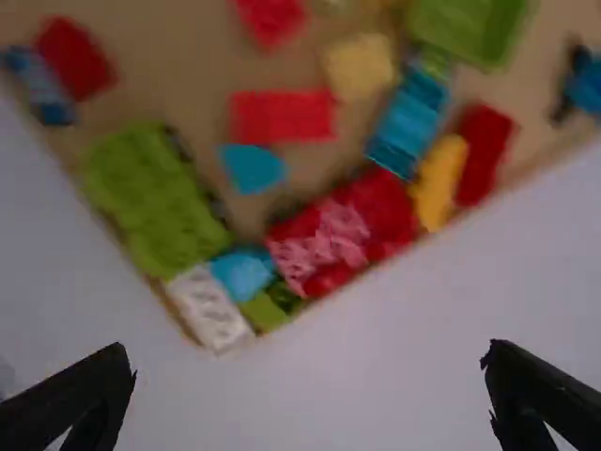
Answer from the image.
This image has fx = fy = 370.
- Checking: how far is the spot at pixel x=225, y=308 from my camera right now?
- Its depth is about 25.2 cm.
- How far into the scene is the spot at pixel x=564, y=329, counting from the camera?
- The camera is 31.0 cm from the spot at pixel x=564, y=329.
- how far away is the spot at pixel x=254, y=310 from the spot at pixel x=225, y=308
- Close to 2.0 cm.
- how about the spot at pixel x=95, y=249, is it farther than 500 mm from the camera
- No.
